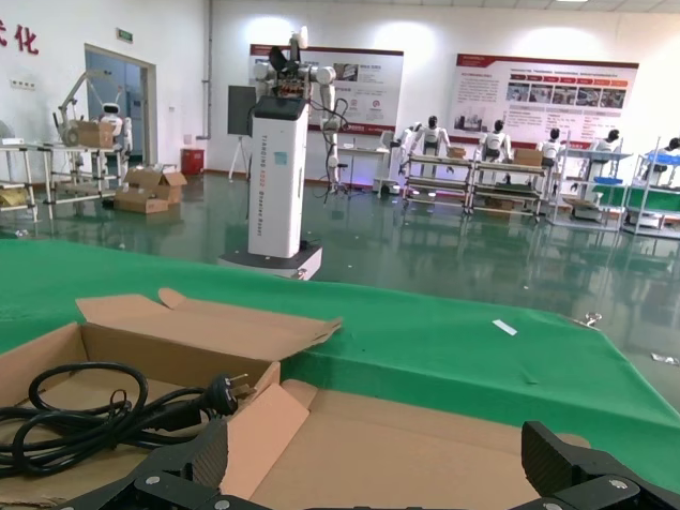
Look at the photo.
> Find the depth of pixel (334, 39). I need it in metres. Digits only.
6.14
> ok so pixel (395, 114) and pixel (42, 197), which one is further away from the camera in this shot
pixel (395, 114)
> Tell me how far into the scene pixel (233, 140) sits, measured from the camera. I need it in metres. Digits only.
6.84
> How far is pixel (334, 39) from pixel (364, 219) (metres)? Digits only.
3.03
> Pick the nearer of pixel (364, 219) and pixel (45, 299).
pixel (45, 299)
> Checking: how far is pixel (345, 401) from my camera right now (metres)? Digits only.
0.47
